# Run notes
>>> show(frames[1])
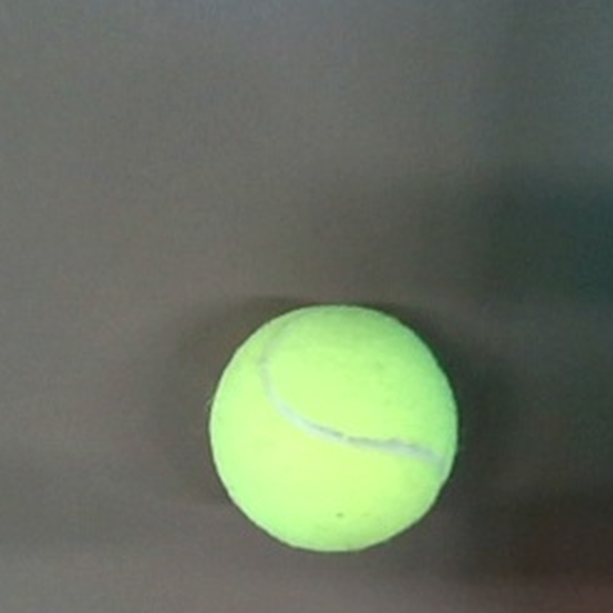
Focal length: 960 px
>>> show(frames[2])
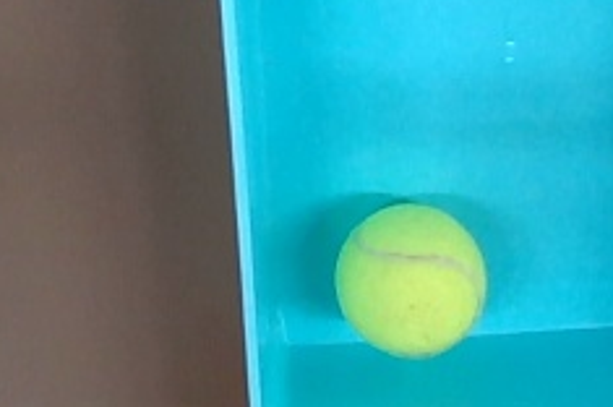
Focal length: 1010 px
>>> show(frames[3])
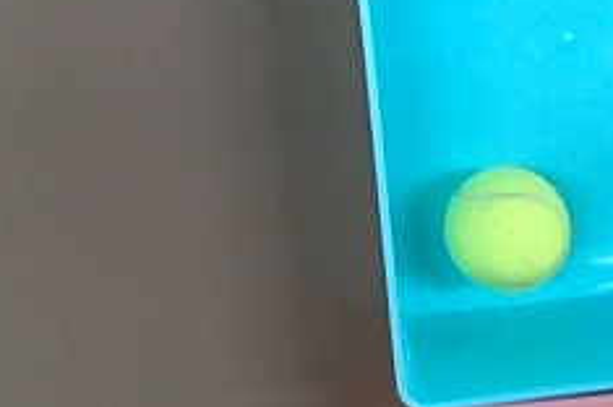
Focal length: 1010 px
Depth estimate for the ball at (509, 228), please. roughly 51 cm
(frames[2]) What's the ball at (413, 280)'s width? roughly 6 cm
